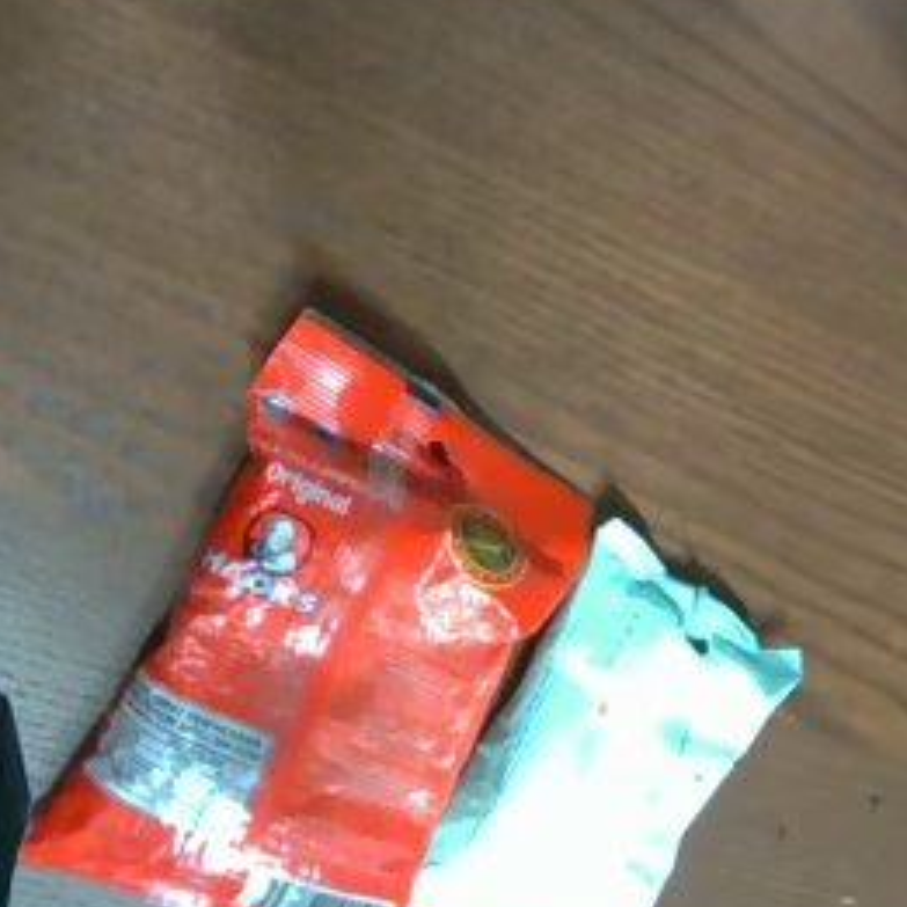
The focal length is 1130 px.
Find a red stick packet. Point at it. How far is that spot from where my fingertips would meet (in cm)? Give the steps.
Where the fingertips would meet: pixel (492, 756), depth ≈ 9.5 cm
Red stick packet: pixel (255, 801), depth ≈ 29.7 cm
Ahead = object depth - fingertip depth = 29.7 - 9.5 = 20.2 cm
Right of the fingertips ≈ -6.5 cm
Down from the fingertips ≈ 8.3 cm
Straight-line distance = sqrt(ahead^2 + right^2 + down^2) = sqrt(20.2^2 + (-6.5)^2 + 8.3^2) = 22.8 cm
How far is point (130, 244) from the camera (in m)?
0.322
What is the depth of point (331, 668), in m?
0.306
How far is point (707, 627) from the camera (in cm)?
35.7
